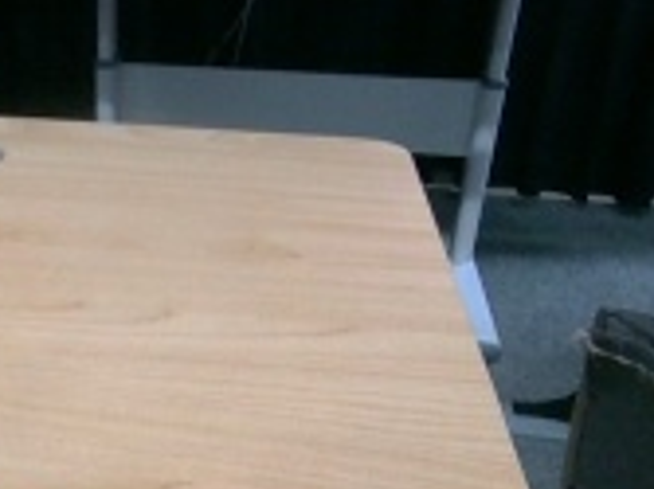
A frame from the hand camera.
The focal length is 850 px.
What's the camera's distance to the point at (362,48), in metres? 2.006
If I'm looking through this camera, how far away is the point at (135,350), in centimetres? 28.2
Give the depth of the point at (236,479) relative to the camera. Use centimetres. 22.6
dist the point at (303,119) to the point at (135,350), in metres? 1.317
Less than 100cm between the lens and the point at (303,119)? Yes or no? No.
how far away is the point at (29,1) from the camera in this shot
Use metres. 1.840
